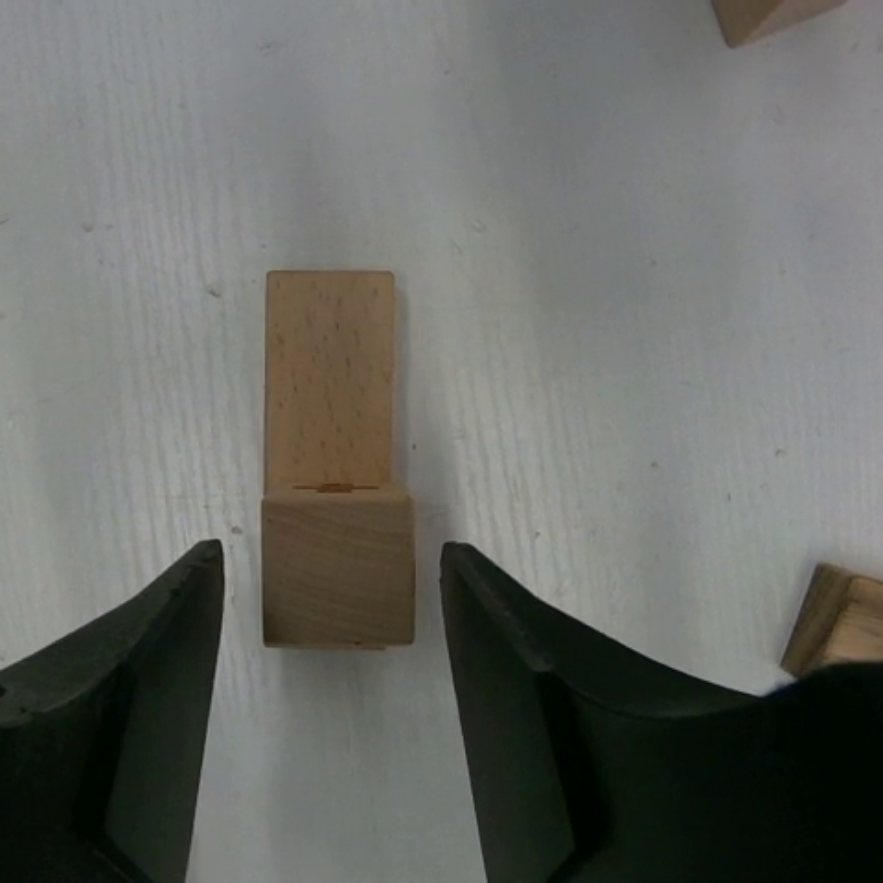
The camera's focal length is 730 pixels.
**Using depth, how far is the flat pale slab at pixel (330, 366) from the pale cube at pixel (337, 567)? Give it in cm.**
approximately 5 cm

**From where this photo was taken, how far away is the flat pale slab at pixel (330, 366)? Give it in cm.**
approximately 17 cm

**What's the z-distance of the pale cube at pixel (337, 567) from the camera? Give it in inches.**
approximately 6 in

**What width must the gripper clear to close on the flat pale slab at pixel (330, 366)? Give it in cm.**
approximately 3 cm

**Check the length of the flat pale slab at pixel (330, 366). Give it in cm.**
approximately 8 cm

